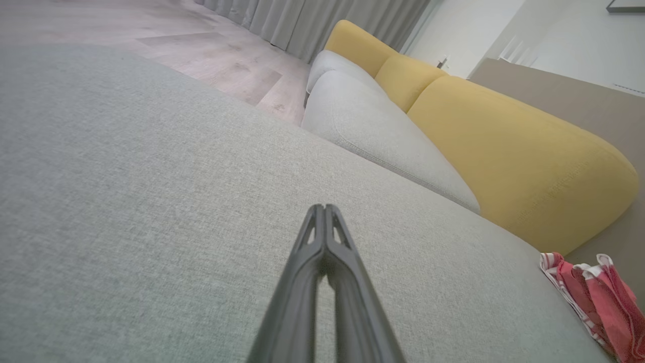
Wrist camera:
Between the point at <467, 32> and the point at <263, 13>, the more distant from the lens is the point at <263, 13>.
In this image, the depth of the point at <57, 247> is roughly 12.0 cm.
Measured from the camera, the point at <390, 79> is 210.7 cm away.
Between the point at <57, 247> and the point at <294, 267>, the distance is 13.8 cm.
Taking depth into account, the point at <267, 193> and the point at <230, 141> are 8.4 cm apart.
